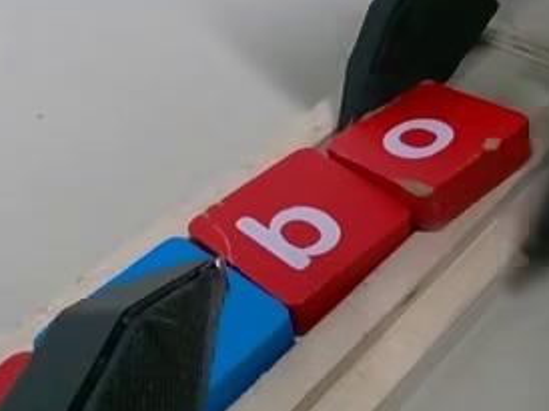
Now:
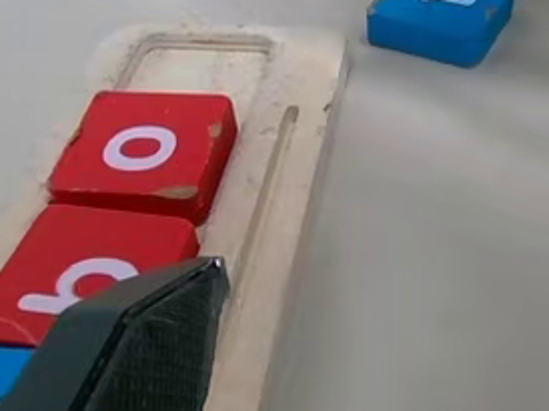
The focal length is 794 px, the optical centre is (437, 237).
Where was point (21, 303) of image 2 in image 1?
[238, 222]
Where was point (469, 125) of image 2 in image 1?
out of view
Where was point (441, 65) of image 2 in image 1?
out of view
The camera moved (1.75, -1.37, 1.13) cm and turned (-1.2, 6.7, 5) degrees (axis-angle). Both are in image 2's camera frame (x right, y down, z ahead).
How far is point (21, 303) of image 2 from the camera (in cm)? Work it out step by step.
Same point in image 1: (238, 222)
Lens distortion: too large to triangulate
Estimated depth ≈ 13.6 cm
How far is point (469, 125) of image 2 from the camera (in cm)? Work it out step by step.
Same point in image 1: out of view, so can't triangulate
Estimated depth ≈ 18.4 cm
